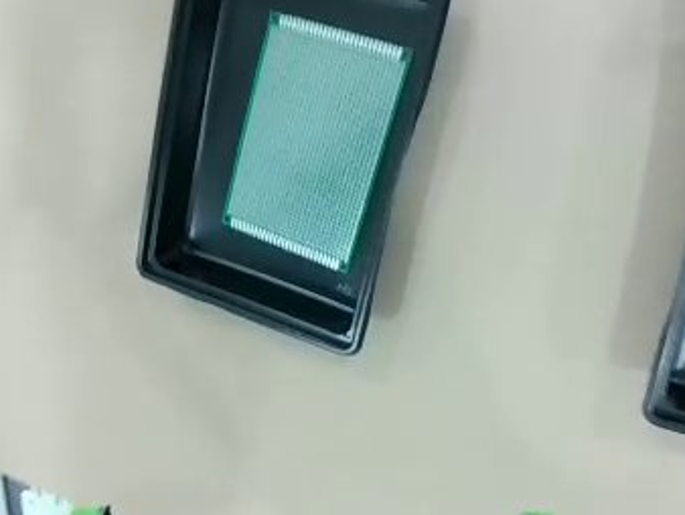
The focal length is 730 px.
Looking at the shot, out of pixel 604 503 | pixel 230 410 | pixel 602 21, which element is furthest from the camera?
pixel 230 410

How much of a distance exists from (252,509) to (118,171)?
9.10 inches

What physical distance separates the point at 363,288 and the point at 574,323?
10.5 centimetres

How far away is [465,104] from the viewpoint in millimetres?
342

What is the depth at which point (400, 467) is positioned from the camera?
0.397m

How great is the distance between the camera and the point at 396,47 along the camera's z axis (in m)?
0.346

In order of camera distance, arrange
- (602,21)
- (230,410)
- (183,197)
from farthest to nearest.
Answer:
(230,410)
(183,197)
(602,21)

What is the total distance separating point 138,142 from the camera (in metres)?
0.417

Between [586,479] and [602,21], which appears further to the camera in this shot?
[586,479]

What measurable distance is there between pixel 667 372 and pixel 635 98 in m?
0.124

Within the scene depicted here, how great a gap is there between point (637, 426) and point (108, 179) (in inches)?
13.25

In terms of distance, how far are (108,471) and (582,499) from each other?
329 mm

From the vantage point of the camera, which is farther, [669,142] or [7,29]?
[7,29]

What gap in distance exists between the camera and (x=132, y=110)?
41.5 centimetres

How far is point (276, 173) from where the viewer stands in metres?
0.386

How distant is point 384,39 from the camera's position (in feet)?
1.140

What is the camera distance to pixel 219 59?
0.384 meters

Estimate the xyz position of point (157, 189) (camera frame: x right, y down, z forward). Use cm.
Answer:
(-10.1, -3.8, 38.7)

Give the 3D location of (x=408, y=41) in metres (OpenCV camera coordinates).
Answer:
(0.033, -0.105, 0.343)

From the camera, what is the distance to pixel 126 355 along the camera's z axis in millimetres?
458

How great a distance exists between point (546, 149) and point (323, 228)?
0.123 m

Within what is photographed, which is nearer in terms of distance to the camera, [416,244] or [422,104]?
[422,104]

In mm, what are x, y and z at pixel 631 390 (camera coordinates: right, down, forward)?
(145, 64, 338)
